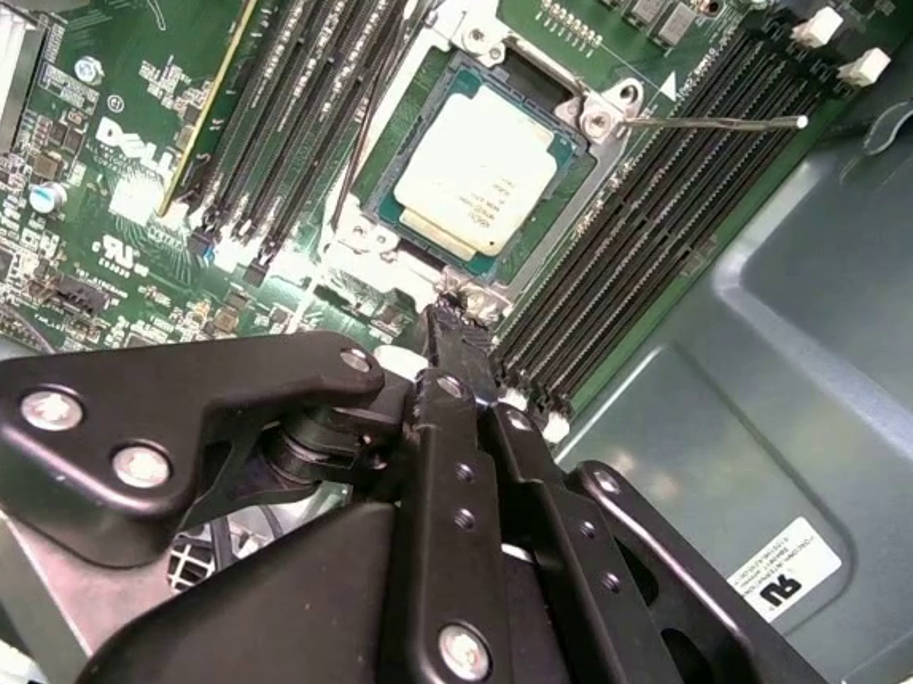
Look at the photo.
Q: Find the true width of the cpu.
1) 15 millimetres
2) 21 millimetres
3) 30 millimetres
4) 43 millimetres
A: 4) 43 millimetres
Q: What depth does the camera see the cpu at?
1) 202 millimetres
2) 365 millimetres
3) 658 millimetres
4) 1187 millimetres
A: 1) 202 millimetres
